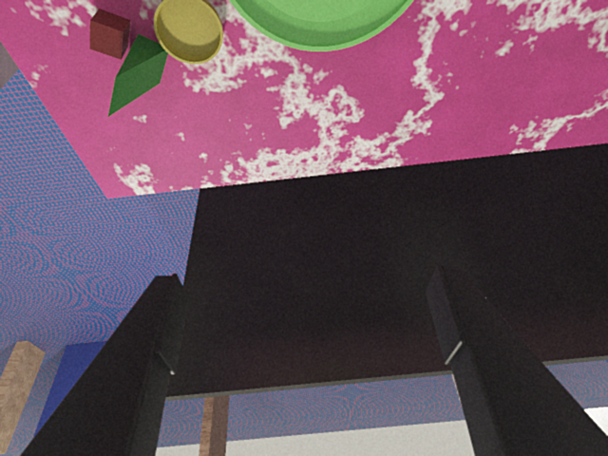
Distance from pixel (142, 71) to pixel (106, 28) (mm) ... 42
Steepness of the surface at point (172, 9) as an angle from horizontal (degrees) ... 0
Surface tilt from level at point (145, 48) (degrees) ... 90
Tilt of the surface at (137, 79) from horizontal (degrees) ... 71
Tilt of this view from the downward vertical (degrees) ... 49
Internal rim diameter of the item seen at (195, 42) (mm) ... 56
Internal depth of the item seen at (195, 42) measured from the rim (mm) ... 10
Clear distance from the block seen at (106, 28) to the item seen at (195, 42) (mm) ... 23
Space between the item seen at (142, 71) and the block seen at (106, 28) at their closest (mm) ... 6
